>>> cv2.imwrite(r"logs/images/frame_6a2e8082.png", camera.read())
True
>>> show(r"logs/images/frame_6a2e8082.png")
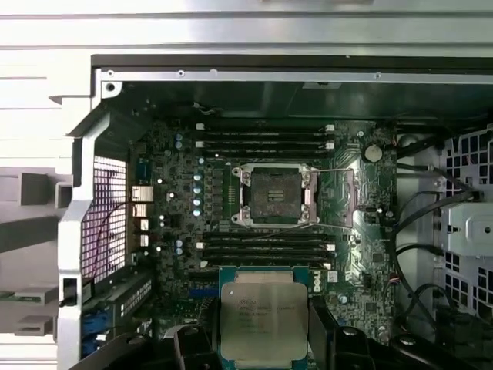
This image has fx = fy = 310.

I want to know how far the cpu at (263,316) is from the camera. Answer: Approx. 149 mm.
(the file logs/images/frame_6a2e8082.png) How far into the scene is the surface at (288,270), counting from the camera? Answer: Approx. 158 mm.
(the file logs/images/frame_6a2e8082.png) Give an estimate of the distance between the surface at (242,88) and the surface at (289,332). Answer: Approx. 179 mm.
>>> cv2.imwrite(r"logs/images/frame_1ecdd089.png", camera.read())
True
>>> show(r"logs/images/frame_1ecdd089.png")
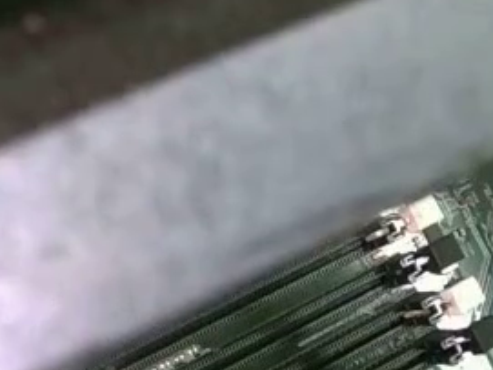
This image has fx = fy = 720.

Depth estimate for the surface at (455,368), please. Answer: Approx. 175 mm.
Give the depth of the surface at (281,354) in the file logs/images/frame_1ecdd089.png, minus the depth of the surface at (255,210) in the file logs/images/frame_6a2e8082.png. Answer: -192 mm.
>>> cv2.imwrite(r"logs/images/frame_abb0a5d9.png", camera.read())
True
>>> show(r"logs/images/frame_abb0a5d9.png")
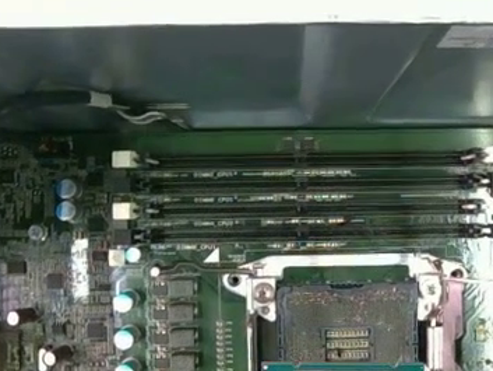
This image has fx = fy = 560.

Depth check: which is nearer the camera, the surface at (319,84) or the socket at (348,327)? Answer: The surface at (319,84).
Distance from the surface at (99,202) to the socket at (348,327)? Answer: Approx. 117 mm.
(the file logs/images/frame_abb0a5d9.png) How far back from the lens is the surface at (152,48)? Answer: Approx. 143 mm.
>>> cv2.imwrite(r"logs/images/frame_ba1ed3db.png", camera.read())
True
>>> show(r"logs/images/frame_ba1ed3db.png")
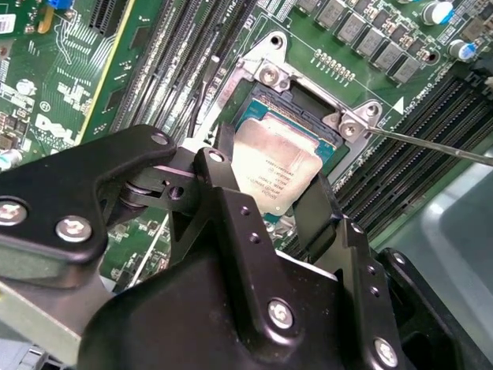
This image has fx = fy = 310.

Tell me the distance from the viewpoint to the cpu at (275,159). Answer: Approx. 149 mm.
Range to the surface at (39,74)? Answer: Approx. 150 mm.
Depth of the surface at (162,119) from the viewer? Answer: Approx. 156 mm.
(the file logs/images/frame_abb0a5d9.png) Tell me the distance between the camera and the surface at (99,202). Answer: Approx. 242 mm.
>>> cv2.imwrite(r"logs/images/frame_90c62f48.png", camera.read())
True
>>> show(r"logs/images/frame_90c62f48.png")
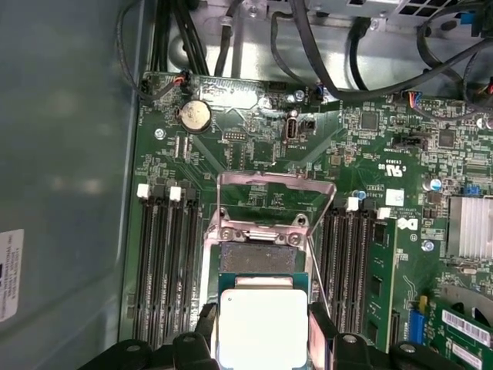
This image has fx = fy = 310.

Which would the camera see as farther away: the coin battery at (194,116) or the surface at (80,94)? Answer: The coin battery at (194,116).
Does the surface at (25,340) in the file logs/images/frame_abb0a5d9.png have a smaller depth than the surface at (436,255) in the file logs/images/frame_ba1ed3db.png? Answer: No.
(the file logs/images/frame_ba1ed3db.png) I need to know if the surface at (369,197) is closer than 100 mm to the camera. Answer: No.
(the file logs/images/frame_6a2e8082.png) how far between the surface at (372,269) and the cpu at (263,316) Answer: Approx. 256 mm.
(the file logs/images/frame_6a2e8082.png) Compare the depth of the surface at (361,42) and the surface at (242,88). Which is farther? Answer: The surface at (361,42).
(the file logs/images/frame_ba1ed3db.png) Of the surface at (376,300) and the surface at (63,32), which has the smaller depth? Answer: The surface at (376,300).
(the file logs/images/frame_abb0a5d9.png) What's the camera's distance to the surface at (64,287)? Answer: Approx. 240 mm.
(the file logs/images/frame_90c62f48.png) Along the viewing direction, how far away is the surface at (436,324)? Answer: Approx. 192 mm.
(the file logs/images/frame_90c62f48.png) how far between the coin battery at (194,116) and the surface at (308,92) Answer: Approx. 82 mm.
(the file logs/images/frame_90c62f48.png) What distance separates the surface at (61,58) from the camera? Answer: Approx. 117 mm.
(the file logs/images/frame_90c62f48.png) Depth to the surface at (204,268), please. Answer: Approx. 209 mm.
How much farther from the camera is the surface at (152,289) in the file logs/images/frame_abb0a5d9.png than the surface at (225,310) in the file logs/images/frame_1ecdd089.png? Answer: 68 mm.
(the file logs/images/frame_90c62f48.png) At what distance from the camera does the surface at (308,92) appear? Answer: Approx. 217 mm.
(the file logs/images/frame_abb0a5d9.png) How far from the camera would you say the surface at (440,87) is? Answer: Approx. 173 mm.
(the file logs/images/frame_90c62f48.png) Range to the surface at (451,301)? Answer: Approx. 186 mm.
